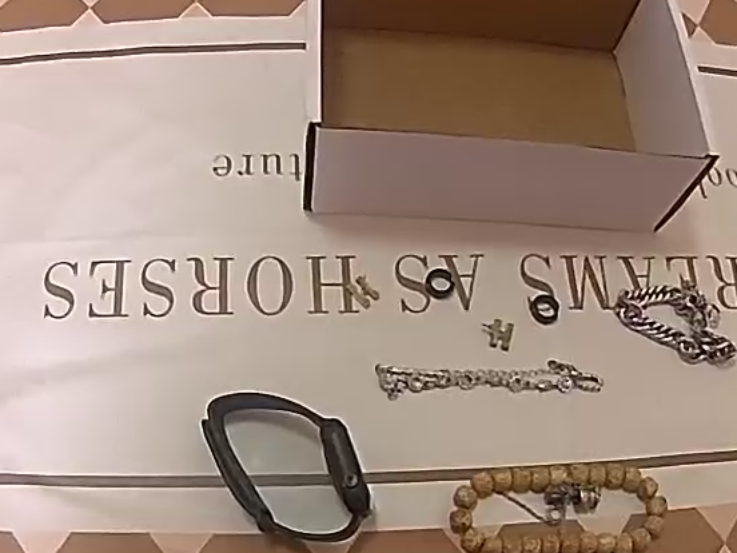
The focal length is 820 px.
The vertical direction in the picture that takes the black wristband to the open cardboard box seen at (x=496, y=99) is up.
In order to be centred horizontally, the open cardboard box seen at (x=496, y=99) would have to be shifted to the left.
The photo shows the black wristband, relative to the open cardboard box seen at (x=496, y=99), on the left.
